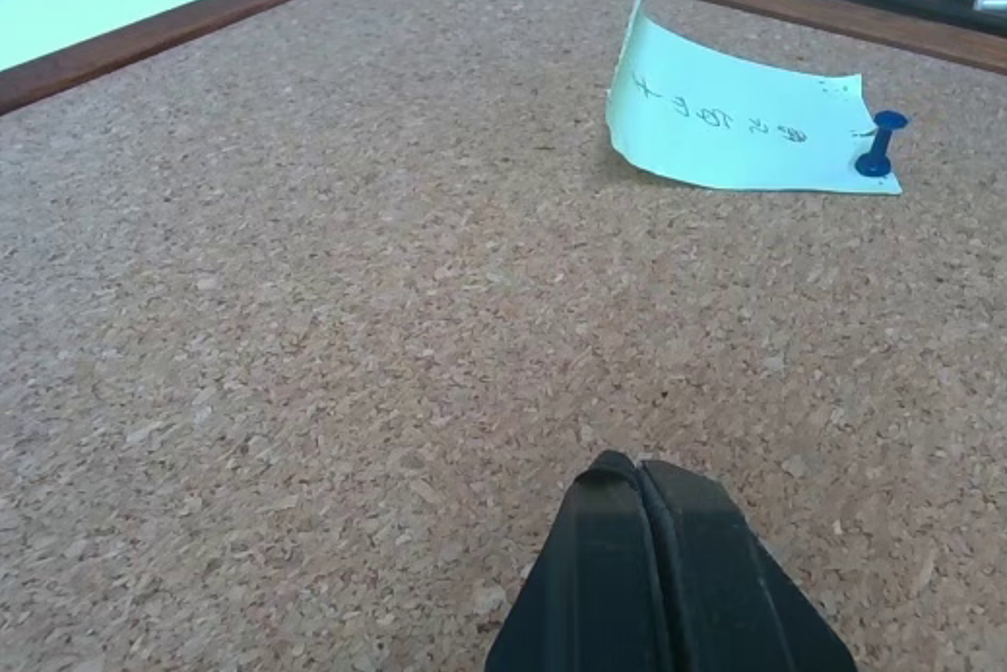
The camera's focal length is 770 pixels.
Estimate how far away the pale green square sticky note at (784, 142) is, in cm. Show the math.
Actual size: about 6.8 cm
Edges: (621, 48), (876, 196)
Apparent size = sqrt((876 - 621)^2 + (196 - 48)^2) = 295 px
Depth = focal length * actual size / apparent size = 770 * 6.8 / 295 = 17.7 cm
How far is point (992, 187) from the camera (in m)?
0.166
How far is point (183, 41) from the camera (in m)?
0.214
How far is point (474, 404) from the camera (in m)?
0.121
